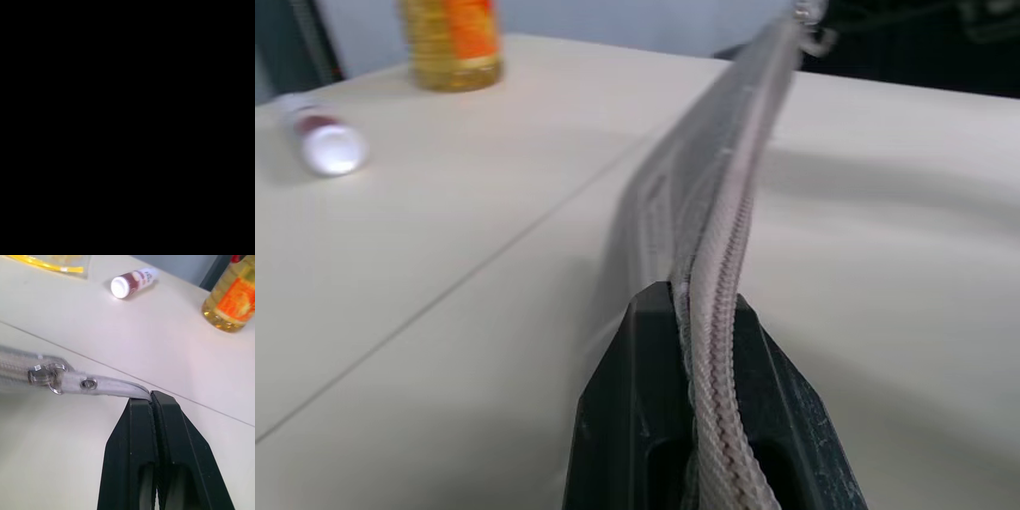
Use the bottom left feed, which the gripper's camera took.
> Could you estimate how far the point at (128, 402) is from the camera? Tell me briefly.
The point at (128, 402) has a depth from the camera of 0.080 meters.
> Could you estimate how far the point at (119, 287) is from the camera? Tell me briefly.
The point at (119, 287) has a depth from the camera of 0.387 meters.
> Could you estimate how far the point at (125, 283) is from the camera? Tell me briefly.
The point at (125, 283) has a depth from the camera of 0.387 meters.
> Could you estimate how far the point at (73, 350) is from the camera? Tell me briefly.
The point at (73, 350) has a depth from the camera of 0.282 meters.
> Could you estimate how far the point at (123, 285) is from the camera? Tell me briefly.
The point at (123, 285) has a depth from the camera of 0.388 meters.
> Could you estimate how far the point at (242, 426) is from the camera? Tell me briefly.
The point at (242, 426) has a depth from the camera of 0.298 meters.
